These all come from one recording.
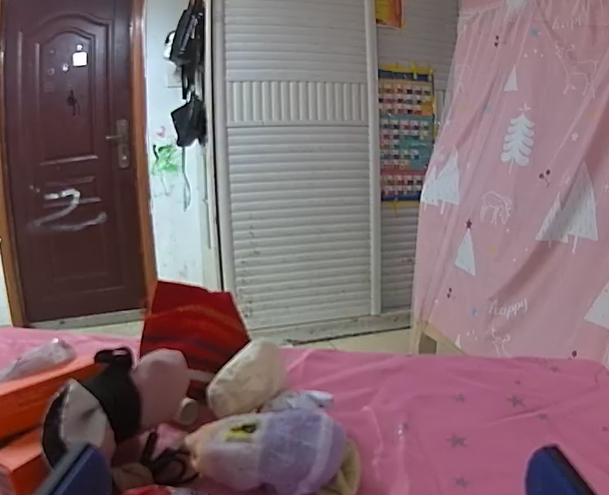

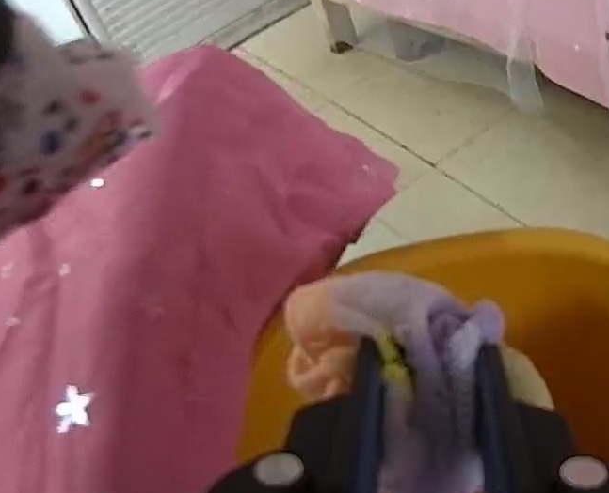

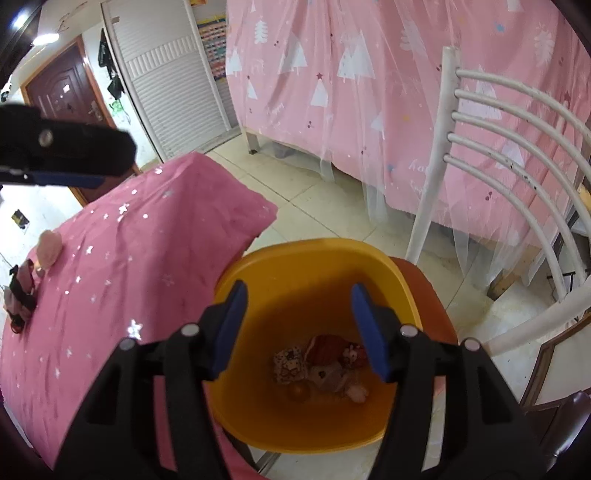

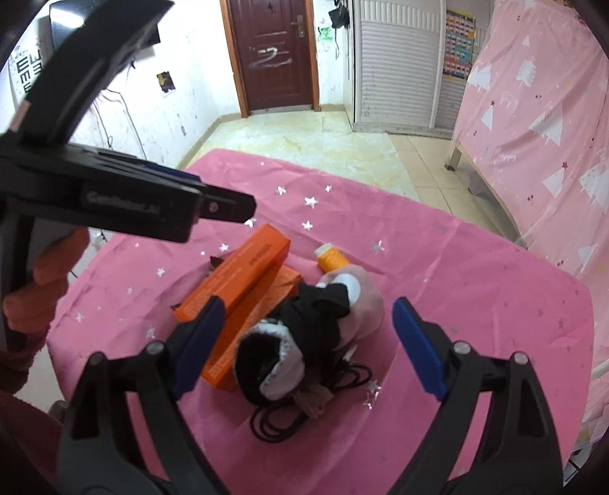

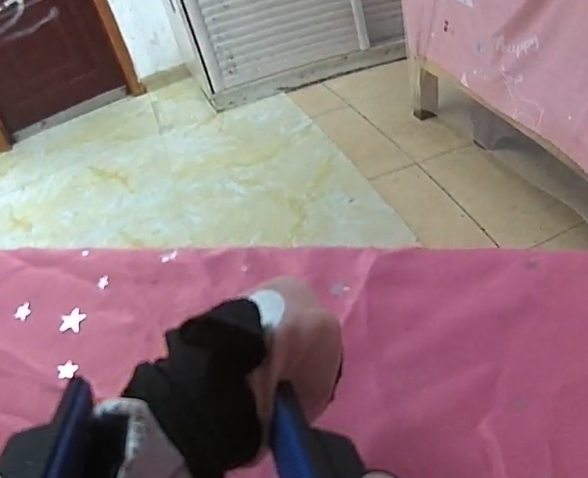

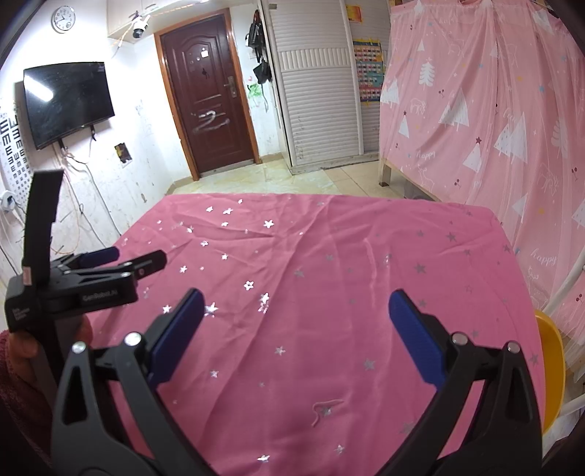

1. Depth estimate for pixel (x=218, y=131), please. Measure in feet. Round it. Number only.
8
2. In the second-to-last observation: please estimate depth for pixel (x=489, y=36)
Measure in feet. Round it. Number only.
4
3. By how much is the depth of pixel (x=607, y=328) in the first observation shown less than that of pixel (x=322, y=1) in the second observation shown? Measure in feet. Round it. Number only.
2
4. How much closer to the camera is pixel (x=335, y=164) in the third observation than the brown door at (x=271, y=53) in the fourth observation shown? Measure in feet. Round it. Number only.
3
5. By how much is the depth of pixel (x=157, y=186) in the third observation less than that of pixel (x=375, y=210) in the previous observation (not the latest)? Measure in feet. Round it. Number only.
4
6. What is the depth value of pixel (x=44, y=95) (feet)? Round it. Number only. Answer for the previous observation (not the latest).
8
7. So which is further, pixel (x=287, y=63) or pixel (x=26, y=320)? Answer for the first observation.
pixel (x=26, y=320)
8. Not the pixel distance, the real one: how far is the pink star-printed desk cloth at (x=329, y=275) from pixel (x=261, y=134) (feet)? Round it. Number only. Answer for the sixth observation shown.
9
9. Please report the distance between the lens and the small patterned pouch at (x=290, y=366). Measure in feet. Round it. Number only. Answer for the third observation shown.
1
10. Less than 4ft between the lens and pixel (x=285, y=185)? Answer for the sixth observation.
No.
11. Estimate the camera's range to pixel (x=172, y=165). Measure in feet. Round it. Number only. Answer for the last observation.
8
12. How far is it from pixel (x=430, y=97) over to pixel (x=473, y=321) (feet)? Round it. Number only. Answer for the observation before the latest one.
6
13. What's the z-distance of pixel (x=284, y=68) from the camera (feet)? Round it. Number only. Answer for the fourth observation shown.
7
